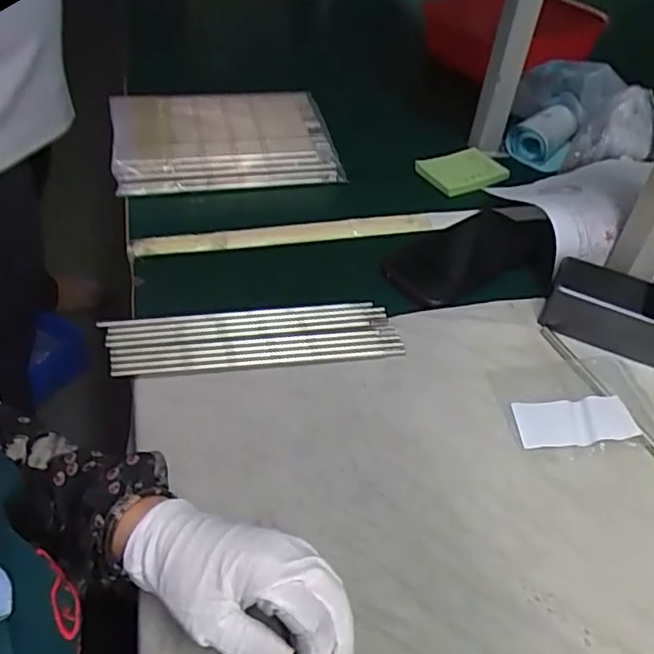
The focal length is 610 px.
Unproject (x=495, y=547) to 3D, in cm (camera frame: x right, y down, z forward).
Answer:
(11.2, 14.6, 40.3)

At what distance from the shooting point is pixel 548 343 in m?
0.548

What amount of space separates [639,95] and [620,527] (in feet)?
1.784

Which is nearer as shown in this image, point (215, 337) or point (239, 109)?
point (215, 337)

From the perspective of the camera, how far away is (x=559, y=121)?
2.776 ft

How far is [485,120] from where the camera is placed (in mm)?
765

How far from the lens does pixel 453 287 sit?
59.6cm

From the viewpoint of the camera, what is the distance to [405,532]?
407mm

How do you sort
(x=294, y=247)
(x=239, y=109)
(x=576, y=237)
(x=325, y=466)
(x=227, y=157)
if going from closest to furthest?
(x=325, y=466), (x=576, y=237), (x=294, y=247), (x=227, y=157), (x=239, y=109)

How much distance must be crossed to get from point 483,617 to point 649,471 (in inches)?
7.11

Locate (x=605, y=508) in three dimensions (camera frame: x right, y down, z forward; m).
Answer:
(0.198, 0.129, 0.431)

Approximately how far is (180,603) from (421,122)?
36.97 inches

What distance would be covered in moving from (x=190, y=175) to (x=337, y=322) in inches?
11.42

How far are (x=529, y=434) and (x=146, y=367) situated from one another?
1.019 ft

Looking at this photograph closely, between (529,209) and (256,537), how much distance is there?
0.521 m

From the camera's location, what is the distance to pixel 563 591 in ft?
1.268

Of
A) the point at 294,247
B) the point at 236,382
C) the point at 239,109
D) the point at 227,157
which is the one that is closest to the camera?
the point at 236,382

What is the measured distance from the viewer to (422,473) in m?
0.435

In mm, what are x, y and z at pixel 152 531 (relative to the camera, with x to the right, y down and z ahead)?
(-99, 116, 343)

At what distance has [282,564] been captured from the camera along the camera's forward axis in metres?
0.326

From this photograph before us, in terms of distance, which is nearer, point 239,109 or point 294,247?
point 294,247

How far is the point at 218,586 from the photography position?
316mm

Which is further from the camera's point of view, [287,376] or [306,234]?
[306,234]
